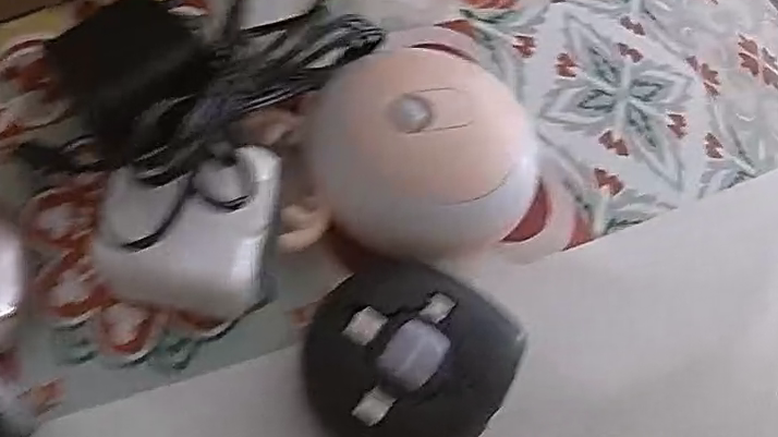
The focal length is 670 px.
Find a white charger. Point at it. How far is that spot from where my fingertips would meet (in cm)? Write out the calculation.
Where the fingertips would meet: pixel (296, 432), depth ≈ 13.1 cm
White charger: pixel (205, 262), depth ≈ 16.8 cm
Forward = object depth - fingertip depth = 16.8 - 13.1 = 3.7 cm
Right of the fingertips ≈ -2.3 cm
Down from the fingertips ≈ -3.4 cm
Distance = √(forward² + right² + down²) = √(3.7² + (-2.3)² + (-3.4)²) = 5.5 cm
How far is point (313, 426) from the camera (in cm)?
18.1
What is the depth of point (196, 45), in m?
0.186
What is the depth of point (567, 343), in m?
0.192
